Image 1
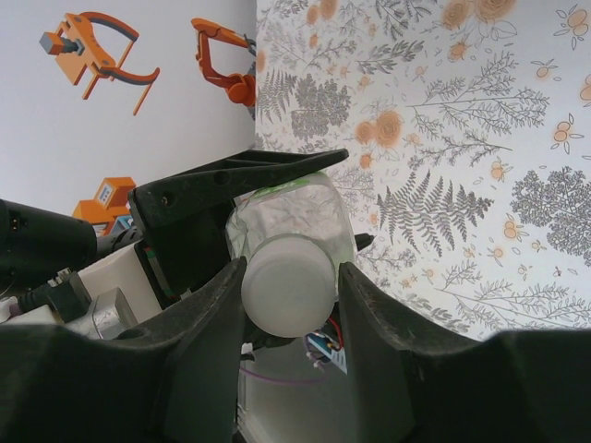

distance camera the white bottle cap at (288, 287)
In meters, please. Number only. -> 0.129
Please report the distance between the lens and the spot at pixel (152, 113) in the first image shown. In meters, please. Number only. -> 0.706
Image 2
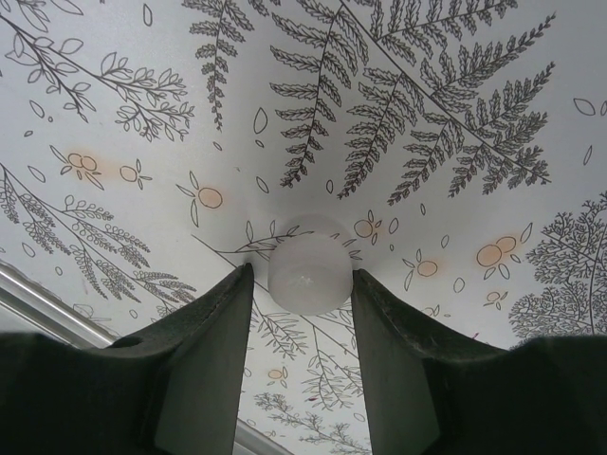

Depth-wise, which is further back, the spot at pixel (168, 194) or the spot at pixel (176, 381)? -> spot at pixel (168, 194)
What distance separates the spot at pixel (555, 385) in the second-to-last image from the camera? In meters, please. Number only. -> 0.031
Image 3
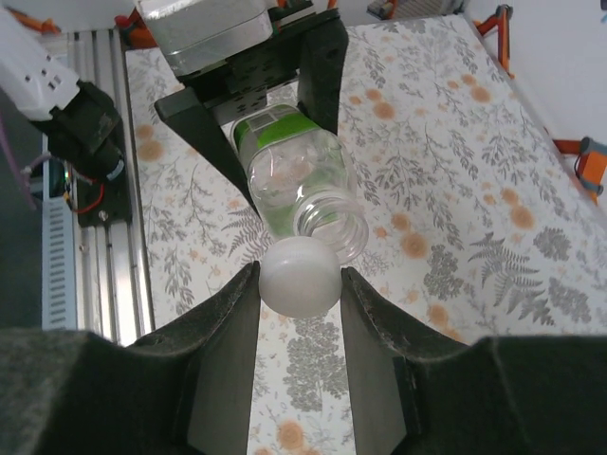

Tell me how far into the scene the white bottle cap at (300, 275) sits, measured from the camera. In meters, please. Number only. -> 0.135
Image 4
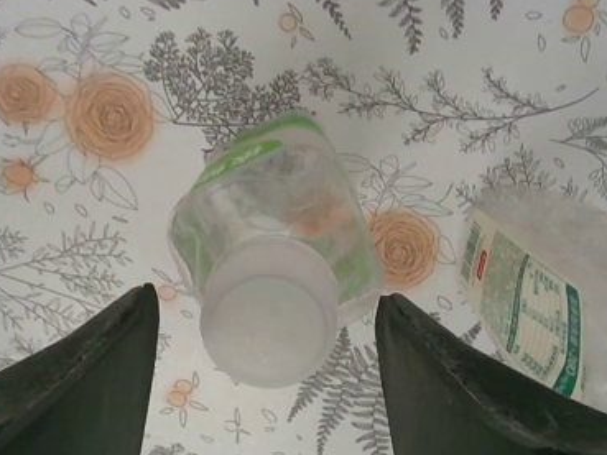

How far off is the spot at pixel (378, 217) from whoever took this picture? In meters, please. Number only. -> 0.307
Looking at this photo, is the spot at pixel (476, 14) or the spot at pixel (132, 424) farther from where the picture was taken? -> spot at pixel (476, 14)
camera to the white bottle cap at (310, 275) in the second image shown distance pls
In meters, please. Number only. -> 0.134
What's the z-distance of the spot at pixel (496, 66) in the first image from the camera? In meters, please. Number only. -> 0.344
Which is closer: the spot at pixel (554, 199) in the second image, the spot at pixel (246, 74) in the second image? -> spot at pixel (246, 74) in the second image
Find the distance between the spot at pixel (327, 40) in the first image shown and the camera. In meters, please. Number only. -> 0.542
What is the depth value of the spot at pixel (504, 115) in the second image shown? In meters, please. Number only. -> 0.114
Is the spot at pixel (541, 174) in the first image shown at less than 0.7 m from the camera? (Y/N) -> Y.
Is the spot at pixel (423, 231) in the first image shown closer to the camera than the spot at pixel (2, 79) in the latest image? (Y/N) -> N.
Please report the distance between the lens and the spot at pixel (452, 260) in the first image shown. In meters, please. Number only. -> 0.408
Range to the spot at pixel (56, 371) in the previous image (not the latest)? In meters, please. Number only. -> 0.033
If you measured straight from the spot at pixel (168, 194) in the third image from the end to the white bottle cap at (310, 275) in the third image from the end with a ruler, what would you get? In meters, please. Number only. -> 0.057
